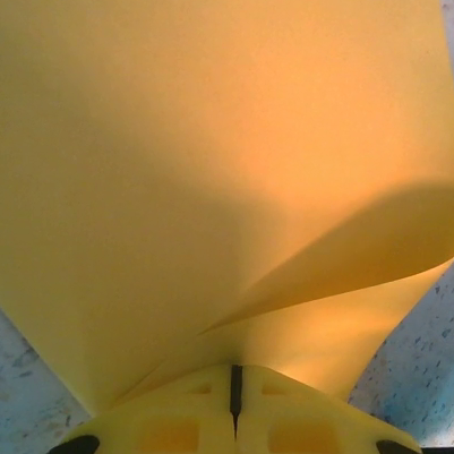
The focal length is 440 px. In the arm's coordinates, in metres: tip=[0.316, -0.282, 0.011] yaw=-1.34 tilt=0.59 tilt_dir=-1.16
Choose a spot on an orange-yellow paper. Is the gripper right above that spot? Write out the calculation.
Orange-yellow paper: at (194, 162)
Where the gripper would land: (231, 383)
Gap right in the image ≈ -0.008 m
Gap up in the image ≈ 0.049 m
Image right, in the arm's axes = (cos(yaw), sin(yaw)) = (cos(-1.34), sin(-1.34)) = (0.229, -0.973)
Image up, in the arm's axes = (-sin(yaw), cos(yaw)) = (0.973, 0.229)
Move = gap right * image right + gap up * image up = -0.008 * (0.229, -0.973) + 0.049 * (0.973, 0.229) = (0.046, 0.019) m
Target = tip + move = (0.316, -0.282) + (0.046, 0.019) = (0.362, -0.263) m
Distance to move = sqrt(0.046^2 + 0.019^2) = 0.050 m
Lined up (within 0.02 m)? 0.050 >= 0.02, so no
